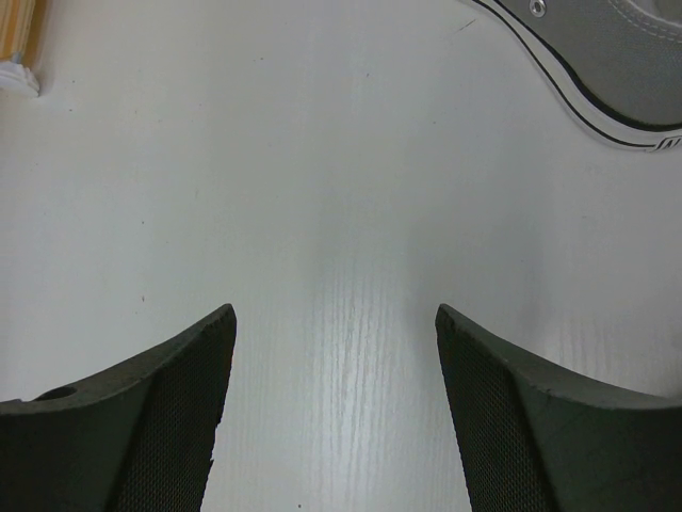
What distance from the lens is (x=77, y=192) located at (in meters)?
0.345

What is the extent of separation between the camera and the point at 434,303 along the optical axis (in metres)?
0.225

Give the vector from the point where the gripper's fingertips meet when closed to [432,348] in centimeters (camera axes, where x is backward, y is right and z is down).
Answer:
(-7.4, 5.2, 2.8)

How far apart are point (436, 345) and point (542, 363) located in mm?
135

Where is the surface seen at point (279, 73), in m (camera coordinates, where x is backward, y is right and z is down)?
(-0.283, -0.040, -0.125)

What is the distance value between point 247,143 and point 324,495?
0.740 ft

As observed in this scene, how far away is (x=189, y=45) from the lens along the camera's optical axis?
31.8 centimetres

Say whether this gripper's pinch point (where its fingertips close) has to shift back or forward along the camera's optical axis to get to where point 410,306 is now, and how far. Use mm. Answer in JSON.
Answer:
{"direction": "forward", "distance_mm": 81}

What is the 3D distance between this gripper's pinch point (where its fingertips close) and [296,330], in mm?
111

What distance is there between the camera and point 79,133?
1.160 feet

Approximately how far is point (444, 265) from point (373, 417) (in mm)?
93

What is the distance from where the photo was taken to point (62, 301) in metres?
0.336

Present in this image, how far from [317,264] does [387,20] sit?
157 millimetres

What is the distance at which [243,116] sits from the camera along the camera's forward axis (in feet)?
0.949

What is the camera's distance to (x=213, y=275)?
0.927 ft

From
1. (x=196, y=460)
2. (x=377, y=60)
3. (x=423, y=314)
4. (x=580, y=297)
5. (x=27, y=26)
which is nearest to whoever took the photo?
(x=196, y=460)

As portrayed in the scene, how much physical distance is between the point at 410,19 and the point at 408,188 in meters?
0.106

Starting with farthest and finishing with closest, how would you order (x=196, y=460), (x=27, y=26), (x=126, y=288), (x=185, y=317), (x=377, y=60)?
(x=27, y=26) → (x=126, y=288) → (x=185, y=317) → (x=377, y=60) → (x=196, y=460)

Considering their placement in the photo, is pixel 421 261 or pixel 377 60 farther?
pixel 377 60

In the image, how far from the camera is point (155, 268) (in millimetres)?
303

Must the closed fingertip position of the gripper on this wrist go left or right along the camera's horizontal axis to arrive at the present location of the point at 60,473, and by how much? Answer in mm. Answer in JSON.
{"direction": "left", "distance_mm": 38}

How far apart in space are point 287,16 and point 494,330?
24.5 cm

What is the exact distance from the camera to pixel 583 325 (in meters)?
0.198

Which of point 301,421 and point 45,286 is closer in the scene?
point 301,421

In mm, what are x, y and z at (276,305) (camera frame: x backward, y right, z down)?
(-262, -39, 30)

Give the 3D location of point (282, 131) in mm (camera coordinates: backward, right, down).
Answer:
(-275, -37, -83)

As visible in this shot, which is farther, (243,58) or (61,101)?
(61,101)
